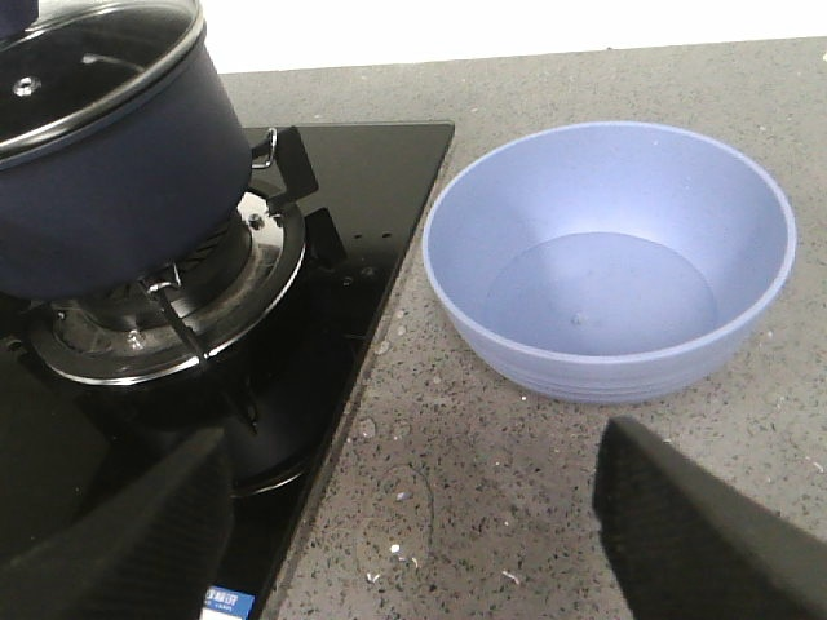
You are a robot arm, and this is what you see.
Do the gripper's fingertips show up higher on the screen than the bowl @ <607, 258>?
no
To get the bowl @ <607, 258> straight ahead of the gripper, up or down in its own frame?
down
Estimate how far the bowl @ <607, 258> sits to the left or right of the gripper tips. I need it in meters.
right by 0.100 m
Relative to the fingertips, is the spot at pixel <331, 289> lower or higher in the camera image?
higher
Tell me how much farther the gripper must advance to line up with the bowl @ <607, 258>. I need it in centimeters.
approximately 21.1 cm
